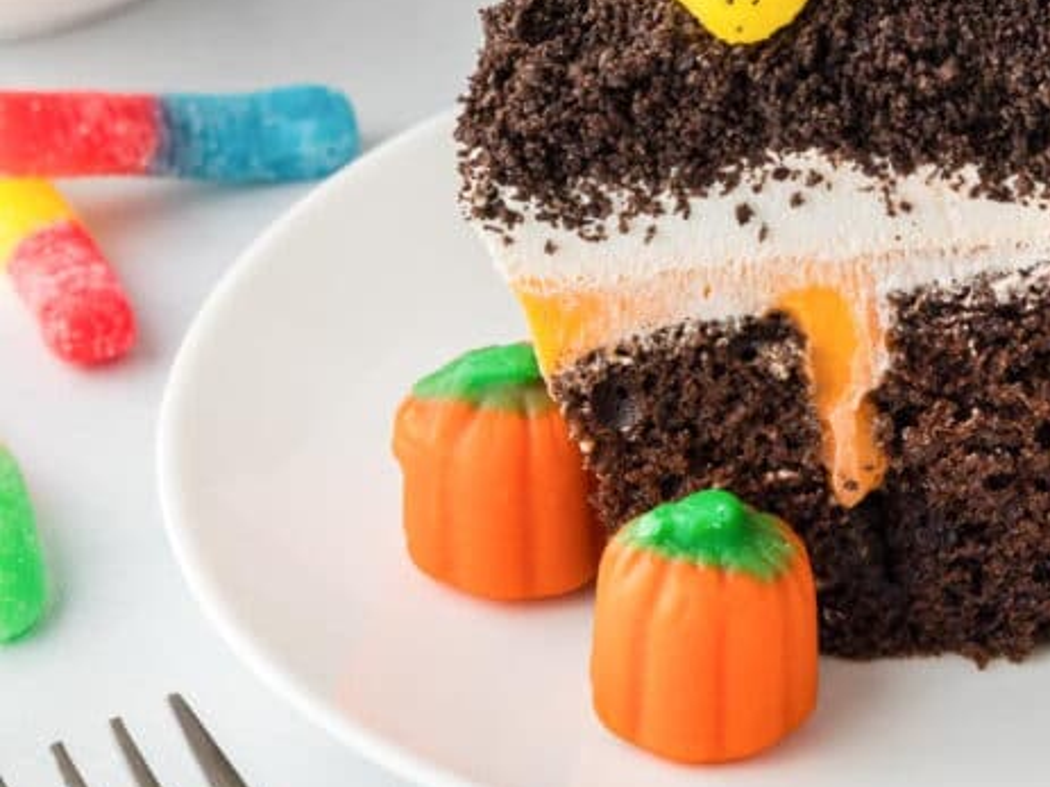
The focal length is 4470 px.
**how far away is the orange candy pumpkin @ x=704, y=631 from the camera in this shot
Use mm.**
408

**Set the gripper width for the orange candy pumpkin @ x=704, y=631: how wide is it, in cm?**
2.1

